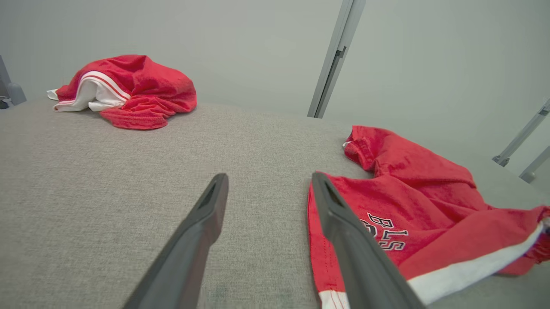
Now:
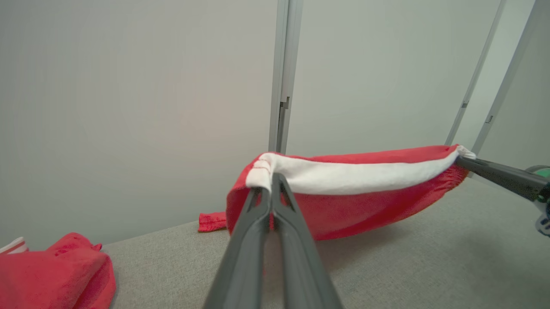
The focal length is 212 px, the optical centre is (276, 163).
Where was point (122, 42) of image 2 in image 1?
out of view
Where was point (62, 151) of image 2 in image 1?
[181, 42]
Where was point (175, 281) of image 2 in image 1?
[236, 113]
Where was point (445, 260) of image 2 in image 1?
hidden
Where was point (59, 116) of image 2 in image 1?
[185, 16]
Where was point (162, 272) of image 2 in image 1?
[229, 109]
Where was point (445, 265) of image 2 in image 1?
hidden
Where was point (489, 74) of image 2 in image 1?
out of view
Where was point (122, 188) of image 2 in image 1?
[210, 82]
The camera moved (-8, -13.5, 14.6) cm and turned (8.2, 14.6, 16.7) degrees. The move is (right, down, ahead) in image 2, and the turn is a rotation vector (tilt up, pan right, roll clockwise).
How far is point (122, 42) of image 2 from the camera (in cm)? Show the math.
Same point in image 1: out of view, so can't triangulate
Depth by eye: about 38.3 cm
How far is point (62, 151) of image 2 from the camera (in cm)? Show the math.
Same point in image 1: (181, 42)
Lens distortion: too large to triangulate
Depth by eye: about 40.3 cm
